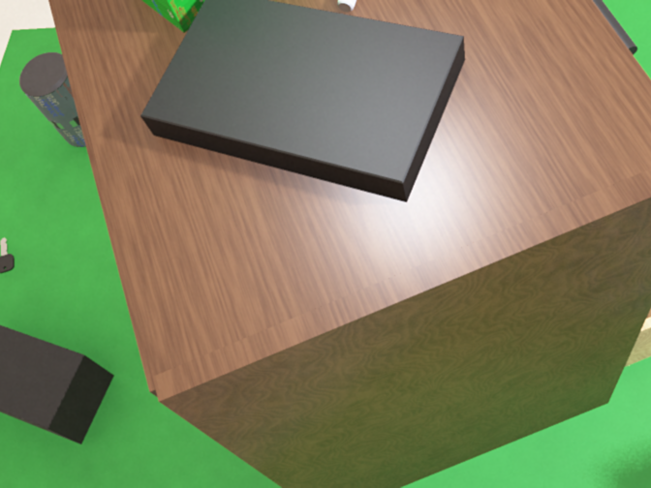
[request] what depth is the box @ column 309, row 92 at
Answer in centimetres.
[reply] 45
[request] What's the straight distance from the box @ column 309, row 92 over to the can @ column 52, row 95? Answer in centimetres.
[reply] 61
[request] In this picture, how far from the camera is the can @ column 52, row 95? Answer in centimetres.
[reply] 96
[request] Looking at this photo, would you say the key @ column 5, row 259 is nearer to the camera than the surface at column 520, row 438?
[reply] no
